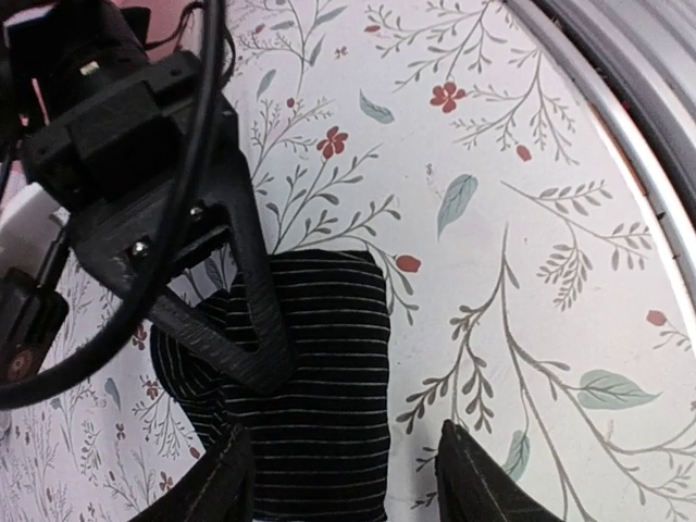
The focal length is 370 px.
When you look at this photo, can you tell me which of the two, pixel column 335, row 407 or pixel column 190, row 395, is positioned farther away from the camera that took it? Pixel column 190, row 395
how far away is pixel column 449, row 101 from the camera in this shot 165 mm
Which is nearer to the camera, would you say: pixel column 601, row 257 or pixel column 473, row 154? Pixel column 601, row 257
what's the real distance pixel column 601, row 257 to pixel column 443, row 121 94 mm
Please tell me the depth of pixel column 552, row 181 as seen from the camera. 135 mm
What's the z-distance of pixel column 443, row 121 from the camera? 163 mm
